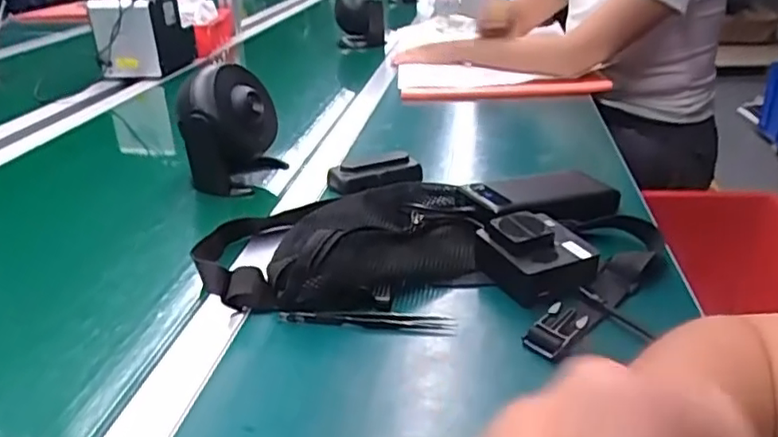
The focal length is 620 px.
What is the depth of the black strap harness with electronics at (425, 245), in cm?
56.7
